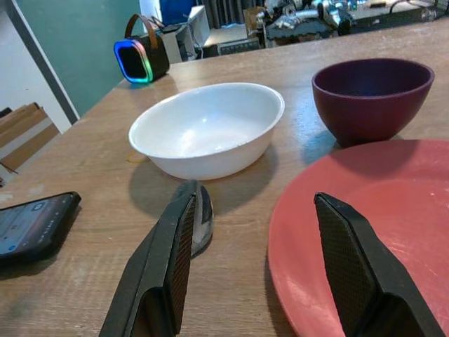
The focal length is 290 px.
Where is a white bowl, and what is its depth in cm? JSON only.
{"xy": [205, 133], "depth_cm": 33.7}
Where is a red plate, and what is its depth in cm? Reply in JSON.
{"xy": [393, 180], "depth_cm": 22.0}
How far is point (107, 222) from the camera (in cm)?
25.4
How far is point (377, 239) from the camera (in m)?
0.077
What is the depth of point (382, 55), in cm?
45.3
